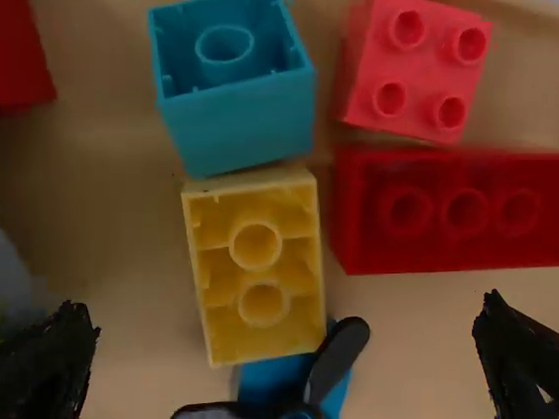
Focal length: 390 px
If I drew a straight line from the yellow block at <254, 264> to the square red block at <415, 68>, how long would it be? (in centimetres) 6.4 centimetres
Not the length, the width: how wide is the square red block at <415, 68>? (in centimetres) 3.6 centimetres
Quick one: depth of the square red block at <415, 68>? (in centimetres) 9.6 centimetres
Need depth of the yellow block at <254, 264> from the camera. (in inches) 4.0 inches
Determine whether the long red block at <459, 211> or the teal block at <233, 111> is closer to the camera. The teal block
